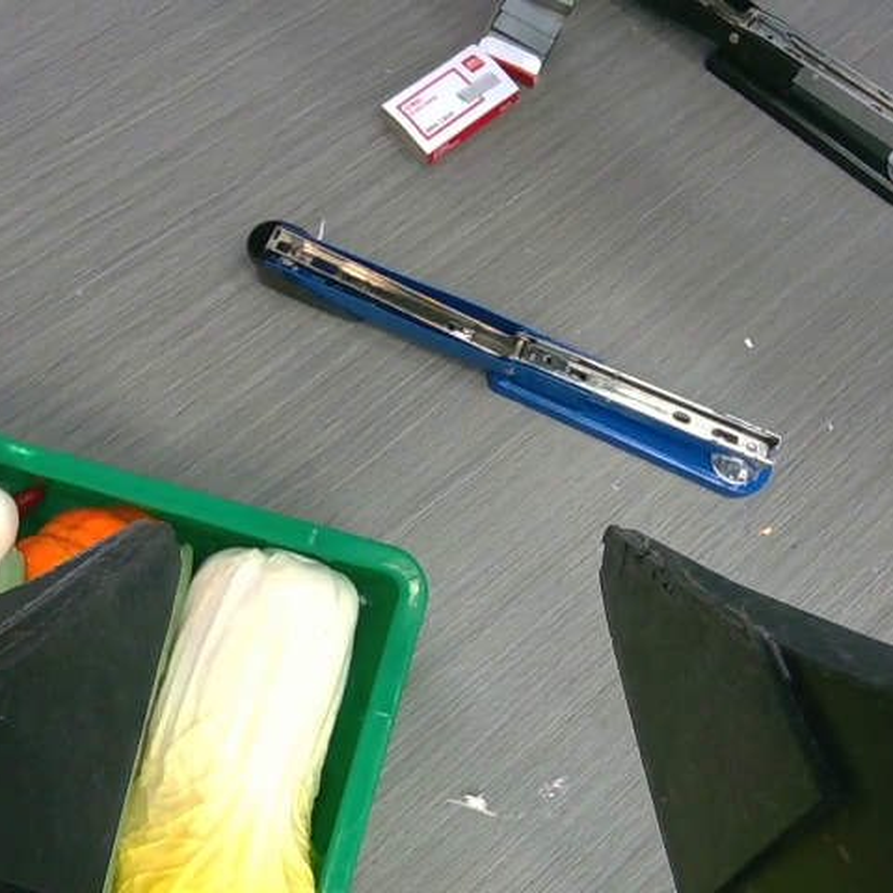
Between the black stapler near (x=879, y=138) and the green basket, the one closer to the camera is the green basket.
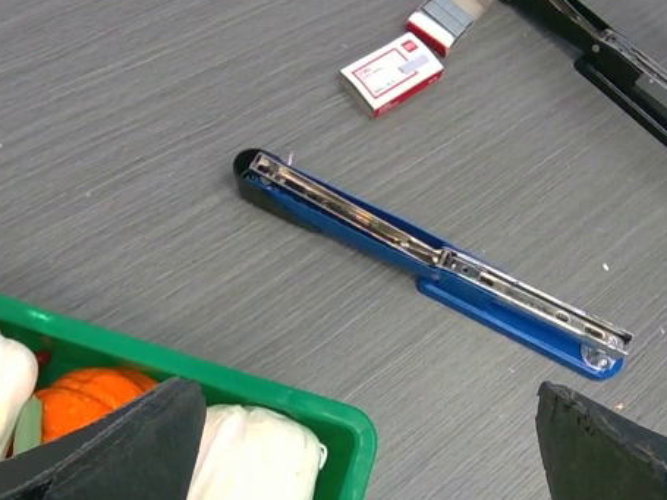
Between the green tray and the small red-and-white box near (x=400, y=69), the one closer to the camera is the green tray.
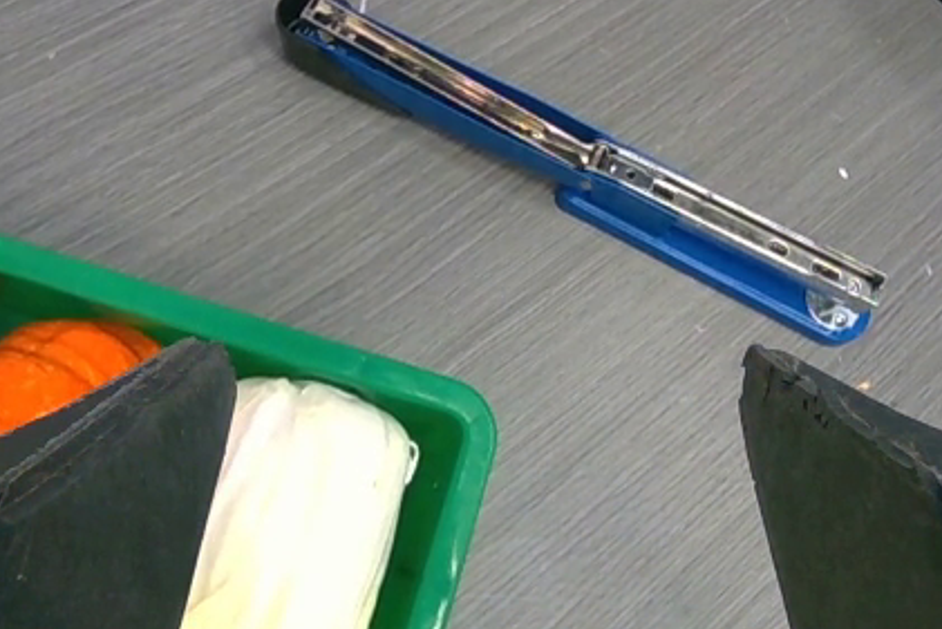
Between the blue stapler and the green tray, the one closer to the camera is the green tray.
